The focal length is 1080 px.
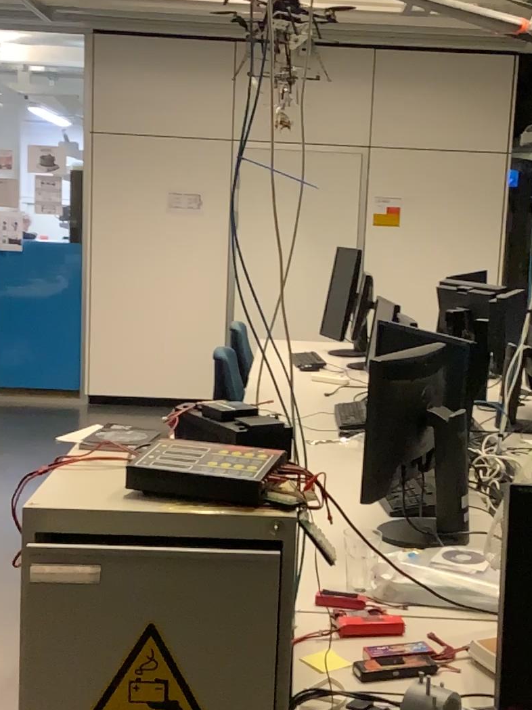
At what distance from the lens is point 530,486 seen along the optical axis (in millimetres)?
1792

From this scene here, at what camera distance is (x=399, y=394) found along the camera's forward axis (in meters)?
2.71

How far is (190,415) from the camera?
2.03m

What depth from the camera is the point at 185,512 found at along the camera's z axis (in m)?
1.63

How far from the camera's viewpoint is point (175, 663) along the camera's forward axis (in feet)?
5.24

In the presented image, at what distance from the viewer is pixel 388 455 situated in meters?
2.73

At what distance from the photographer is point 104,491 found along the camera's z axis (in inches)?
67.9

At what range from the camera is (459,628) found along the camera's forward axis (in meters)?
2.15

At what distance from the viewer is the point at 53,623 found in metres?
1.60
